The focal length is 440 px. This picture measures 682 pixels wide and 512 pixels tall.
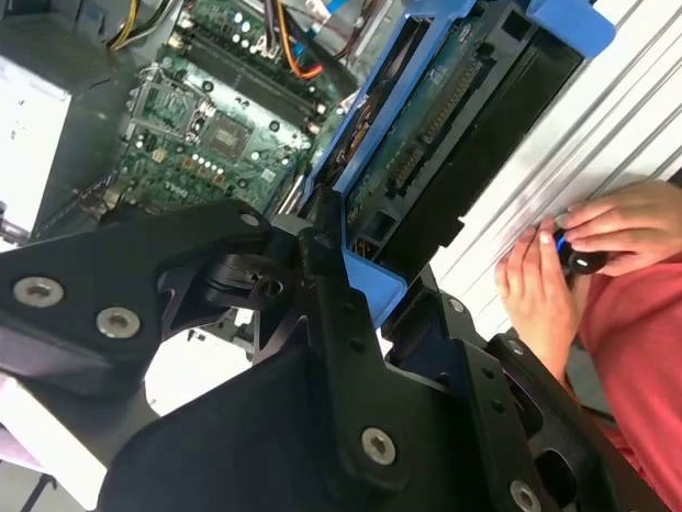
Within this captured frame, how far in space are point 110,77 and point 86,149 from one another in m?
0.068

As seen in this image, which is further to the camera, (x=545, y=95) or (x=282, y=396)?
(x=545, y=95)

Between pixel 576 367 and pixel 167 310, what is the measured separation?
0.928m

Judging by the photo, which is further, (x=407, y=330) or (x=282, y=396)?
(x=407, y=330)

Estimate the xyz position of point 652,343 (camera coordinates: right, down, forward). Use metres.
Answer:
(0.460, 0.129, 0.637)

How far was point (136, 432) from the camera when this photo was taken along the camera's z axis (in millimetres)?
67

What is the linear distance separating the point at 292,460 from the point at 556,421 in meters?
0.070

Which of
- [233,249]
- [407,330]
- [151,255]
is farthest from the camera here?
[407,330]

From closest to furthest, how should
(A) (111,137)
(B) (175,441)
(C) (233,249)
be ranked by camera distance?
(B) (175,441)
(C) (233,249)
(A) (111,137)

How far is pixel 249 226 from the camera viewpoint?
0.364ft

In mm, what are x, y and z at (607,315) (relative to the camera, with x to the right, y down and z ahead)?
(447, 100, 725)

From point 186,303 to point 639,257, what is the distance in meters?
0.536

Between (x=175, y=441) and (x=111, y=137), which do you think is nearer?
(x=175, y=441)

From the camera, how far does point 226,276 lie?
0.108 m

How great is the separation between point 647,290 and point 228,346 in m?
0.639

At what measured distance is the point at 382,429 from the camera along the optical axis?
70mm

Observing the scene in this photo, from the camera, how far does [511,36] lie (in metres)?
0.105

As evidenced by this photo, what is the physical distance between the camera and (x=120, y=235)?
0.086 metres

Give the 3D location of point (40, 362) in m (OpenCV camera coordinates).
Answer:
(-0.045, 0.016, 0.063)

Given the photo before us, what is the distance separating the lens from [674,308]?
631mm

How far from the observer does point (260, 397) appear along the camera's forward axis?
0.243 ft

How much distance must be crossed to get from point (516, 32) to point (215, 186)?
0.426 metres

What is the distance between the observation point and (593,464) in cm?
9.3
